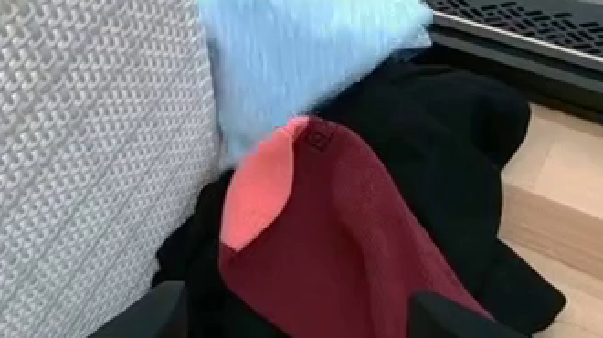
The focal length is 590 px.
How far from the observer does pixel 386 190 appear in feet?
0.734

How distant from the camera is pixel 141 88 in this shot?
0.196m

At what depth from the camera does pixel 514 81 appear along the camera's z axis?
309mm

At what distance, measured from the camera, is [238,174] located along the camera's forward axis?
241 mm

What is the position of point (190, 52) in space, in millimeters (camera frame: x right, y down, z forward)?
(-41, -43, 218)

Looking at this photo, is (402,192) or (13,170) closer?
(13,170)

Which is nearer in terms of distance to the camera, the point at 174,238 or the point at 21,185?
the point at 21,185

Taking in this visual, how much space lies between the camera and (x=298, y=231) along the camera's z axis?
23.3 centimetres

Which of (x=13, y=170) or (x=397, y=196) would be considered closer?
(x=13, y=170)

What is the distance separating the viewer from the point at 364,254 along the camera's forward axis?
215 millimetres

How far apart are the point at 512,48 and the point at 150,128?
7.75 inches

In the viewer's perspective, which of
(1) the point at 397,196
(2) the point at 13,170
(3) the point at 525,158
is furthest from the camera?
(3) the point at 525,158

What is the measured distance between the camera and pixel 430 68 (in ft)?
0.881

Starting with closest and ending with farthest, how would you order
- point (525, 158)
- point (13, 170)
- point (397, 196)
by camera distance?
point (13, 170), point (397, 196), point (525, 158)

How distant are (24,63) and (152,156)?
83 millimetres

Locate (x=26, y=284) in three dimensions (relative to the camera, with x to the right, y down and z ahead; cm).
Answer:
(-8.4, 3.5, 17.1)

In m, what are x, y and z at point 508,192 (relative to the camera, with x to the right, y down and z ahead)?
(0.095, 0.012, 0.284)

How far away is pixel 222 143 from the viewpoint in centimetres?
26.6

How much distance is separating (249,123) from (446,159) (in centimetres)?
8.2

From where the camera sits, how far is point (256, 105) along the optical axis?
0.253 metres

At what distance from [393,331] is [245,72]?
0.403 ft

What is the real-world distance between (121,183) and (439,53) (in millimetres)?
185
